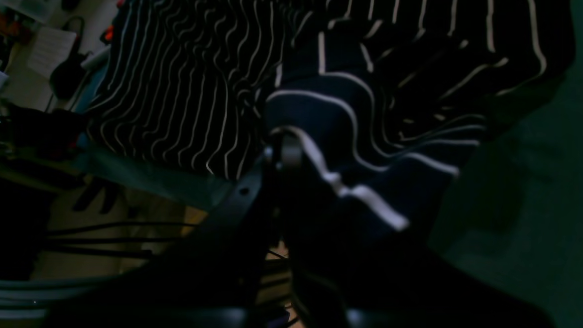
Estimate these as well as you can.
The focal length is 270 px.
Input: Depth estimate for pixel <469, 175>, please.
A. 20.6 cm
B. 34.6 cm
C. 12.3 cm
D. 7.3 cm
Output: A
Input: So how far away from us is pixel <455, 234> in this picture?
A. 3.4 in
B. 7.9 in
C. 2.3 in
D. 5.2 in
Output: B
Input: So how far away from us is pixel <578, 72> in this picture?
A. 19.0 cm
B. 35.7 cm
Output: A
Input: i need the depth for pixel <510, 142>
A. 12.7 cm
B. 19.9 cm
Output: B
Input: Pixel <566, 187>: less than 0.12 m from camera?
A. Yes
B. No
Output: B
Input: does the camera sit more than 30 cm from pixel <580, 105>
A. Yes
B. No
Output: B
